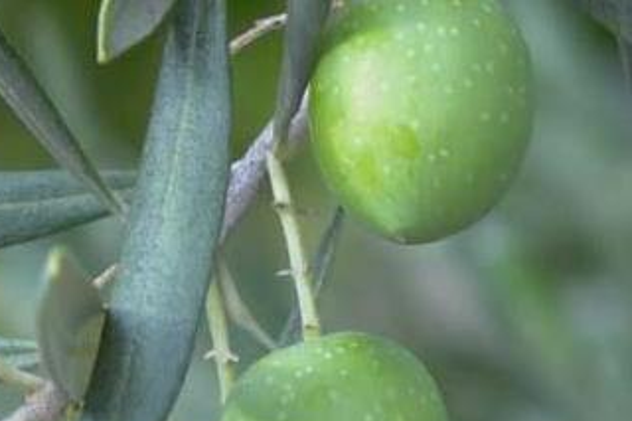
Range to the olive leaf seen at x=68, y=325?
28.8 cm
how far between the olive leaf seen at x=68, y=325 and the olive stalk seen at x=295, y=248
2.9 cm
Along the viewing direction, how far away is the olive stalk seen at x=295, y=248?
30.5 cm
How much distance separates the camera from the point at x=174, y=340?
29.2 cm
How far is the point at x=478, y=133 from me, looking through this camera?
28.9 cm
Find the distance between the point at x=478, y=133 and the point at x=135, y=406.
4.0 cm
